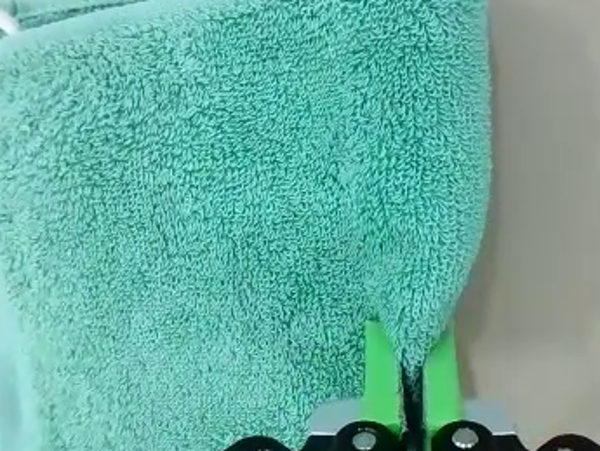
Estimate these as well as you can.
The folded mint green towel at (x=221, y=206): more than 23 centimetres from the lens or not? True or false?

False

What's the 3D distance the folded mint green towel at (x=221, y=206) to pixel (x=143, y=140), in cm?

Straight line: 2.6 centimetres.

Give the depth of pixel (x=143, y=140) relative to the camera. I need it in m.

That's 0.153 metres.

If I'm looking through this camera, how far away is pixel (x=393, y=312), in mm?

About 140 millimetres from the camera.

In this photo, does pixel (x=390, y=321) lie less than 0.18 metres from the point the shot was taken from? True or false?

True

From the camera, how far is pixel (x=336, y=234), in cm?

It's 14.5 centimetres away.

